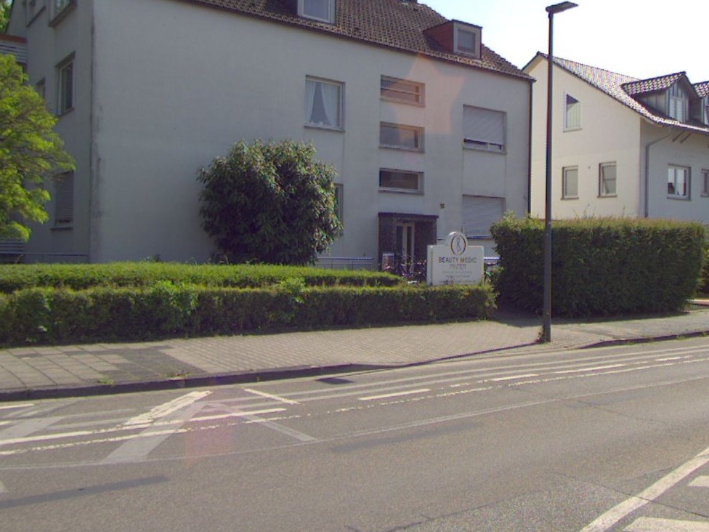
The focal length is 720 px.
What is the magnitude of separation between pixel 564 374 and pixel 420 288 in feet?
18.6

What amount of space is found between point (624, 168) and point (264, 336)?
2296 cm

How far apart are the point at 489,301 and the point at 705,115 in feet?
74.8

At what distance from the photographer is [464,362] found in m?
11.2

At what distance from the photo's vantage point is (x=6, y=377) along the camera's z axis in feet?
26.9

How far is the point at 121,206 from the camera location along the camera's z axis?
1721 cm

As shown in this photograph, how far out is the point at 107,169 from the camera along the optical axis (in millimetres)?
16984

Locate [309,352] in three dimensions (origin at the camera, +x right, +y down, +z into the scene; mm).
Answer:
(-704, 1274, 11050)

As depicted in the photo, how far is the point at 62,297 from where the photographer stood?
35.5ft

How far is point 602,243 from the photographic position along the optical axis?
696 inches

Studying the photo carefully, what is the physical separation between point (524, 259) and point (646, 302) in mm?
4188

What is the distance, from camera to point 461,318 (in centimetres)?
1587

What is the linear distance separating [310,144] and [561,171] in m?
16.8

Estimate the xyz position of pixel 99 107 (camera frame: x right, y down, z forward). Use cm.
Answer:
(-605, -361, 1685)

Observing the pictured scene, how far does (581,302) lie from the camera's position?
17.7m

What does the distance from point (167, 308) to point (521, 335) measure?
22.6 ft

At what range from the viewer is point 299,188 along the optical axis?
17.5 meters

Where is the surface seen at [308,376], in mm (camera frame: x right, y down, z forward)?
(-636, 1445, 9813)

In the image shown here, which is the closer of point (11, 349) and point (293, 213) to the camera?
point (11, 349)

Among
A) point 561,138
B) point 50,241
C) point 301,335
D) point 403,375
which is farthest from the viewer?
point 561,138

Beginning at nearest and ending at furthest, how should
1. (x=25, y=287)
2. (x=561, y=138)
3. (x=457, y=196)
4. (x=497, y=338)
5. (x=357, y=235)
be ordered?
(x=25, y=287) → (x=497, y=338) → (x=357, y=235) → (x=457, y=196) → (x=561, y=138)

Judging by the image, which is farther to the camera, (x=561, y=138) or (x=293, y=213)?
(x=561, y=138)

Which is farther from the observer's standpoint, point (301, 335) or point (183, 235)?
point (183, 235)
